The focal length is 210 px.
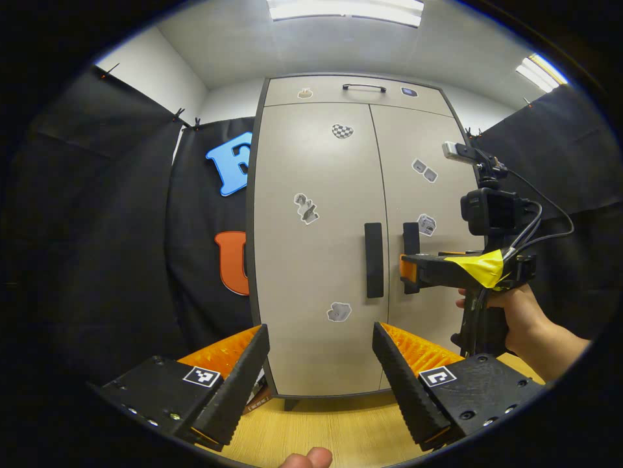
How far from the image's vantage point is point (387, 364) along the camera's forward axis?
0.097 meters

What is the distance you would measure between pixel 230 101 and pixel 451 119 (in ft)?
5.167

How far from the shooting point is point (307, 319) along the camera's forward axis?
348mm

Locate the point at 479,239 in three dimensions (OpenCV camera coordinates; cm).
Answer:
(36.5, 1.2, 34.4)

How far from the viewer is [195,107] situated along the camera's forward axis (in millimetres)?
1204

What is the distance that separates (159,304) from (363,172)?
0.860 meters

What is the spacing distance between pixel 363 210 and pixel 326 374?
15.20 inches

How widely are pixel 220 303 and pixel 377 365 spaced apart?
0.644 metres

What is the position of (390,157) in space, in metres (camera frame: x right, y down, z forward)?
(0.154, -0.173, 0.365)

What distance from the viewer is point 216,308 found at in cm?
73.7

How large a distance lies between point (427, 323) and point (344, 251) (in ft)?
0.793

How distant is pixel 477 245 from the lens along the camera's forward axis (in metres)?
0.343

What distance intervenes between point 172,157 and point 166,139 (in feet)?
0.359

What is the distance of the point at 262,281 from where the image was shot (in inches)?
13.82

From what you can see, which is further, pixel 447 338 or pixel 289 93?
pixel 289 93

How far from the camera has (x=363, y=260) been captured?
13.85 inches

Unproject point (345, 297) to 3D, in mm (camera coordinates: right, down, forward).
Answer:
(59, 128, 349)

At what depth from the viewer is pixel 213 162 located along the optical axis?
82.6 cm

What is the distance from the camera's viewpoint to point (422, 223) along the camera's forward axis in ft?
1.154
